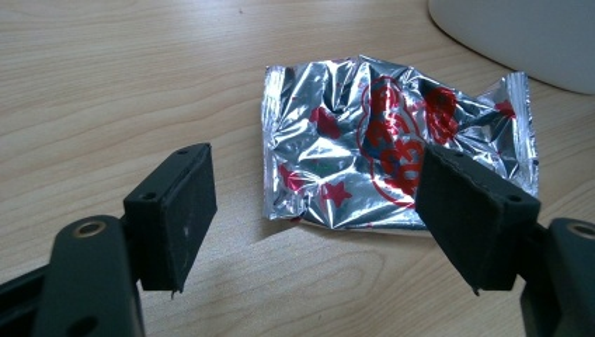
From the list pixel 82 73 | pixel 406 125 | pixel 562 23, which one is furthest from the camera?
pixel 562 23

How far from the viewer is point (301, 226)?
0.152 metres

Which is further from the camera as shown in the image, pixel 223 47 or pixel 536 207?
pixel 223 47

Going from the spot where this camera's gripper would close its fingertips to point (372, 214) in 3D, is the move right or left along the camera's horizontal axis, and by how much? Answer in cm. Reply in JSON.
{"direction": "right", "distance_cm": 3.2}

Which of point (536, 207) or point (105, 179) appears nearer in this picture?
point (536, 207)

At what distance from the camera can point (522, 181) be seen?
0.165 m

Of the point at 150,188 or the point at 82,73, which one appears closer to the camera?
the point at 150,188

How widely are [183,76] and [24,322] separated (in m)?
0.163

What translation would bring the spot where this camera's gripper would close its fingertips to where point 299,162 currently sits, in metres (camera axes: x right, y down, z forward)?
(-0.004, 0.001, 0.051)

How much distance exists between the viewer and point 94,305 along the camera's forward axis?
0.167ft

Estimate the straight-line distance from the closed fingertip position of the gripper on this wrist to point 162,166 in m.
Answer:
0.048

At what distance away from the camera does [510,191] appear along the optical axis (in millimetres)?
75

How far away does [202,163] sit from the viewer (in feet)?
0.314

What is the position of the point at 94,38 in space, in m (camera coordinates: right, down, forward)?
(-0.136, -0.087, 0.202)

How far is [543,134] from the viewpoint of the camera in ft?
0.709

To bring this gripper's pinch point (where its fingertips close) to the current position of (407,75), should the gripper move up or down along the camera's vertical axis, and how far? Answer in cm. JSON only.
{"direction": "up", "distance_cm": 4.7}

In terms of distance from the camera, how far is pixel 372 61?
17.5cm

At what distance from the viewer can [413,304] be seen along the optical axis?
0.140 metres

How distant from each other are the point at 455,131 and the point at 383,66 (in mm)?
53

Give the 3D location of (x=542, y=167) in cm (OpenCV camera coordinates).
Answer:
(16.1, -0.1, 19.9)

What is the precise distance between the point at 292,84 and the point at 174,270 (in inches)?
4.90

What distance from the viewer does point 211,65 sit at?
0.204 meters

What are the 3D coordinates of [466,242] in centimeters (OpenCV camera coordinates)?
(4.6, 2.0, 8.3)

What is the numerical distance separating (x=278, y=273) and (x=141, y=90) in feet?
0.446

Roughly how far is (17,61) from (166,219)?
7.62 inches

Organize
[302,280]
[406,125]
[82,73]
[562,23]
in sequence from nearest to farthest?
1. [302,280]
2. [406,125]
3. [82,73]
4. [562,23]

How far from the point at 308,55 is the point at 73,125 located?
15.5cm
